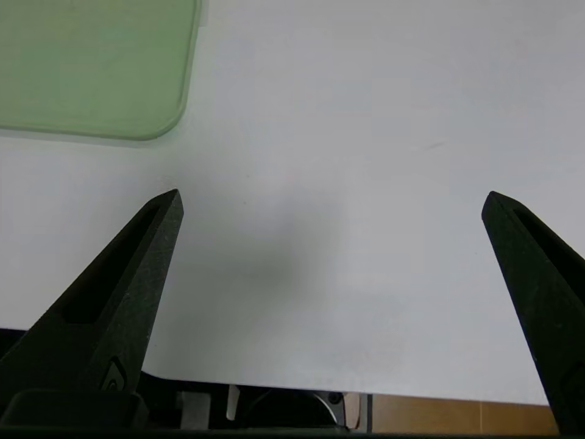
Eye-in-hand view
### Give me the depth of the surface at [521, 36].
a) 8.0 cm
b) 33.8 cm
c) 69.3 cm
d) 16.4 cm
b

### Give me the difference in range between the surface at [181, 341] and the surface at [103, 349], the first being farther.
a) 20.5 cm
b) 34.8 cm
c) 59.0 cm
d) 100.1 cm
a

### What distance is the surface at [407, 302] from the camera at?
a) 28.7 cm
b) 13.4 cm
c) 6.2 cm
a

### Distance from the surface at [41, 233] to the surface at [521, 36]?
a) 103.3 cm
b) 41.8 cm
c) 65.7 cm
b

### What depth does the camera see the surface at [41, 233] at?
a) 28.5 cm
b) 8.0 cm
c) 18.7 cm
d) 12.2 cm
a

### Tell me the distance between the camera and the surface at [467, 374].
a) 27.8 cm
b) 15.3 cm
a

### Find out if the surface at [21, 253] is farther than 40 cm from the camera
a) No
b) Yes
a

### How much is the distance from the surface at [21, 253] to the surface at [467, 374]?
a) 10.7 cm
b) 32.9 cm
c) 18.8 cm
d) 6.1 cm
b

